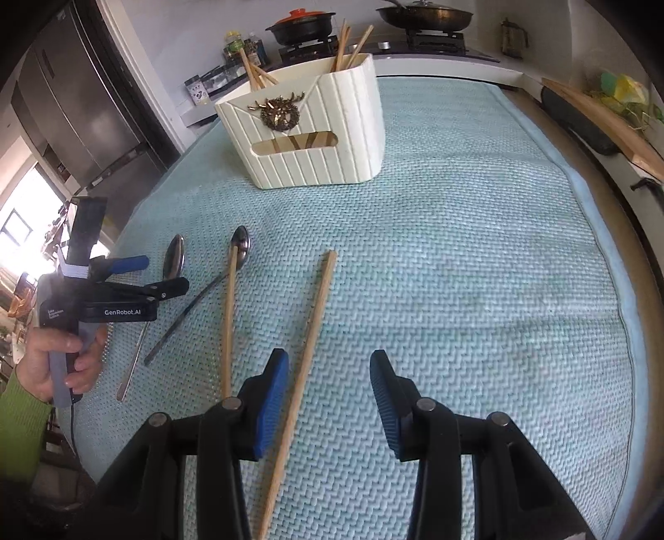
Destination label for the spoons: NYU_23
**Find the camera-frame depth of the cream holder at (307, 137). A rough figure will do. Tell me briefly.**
The depth is 22cm.

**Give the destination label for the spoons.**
The destination label for the spoons is NYU_23.

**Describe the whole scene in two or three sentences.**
A table with a textured cloth stands in a kitchen, holding two spoons, two loose chopsticks and a ribbed container with more sticks in it. Gripper jaws reach in from the bottom edge, and a hand on the left holds another gripper device. Behind the table are a stove with pans and a counter.

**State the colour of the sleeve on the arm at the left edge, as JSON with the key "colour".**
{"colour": "green"}

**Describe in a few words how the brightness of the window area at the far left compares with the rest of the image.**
Much brighter, nearly overexposed.

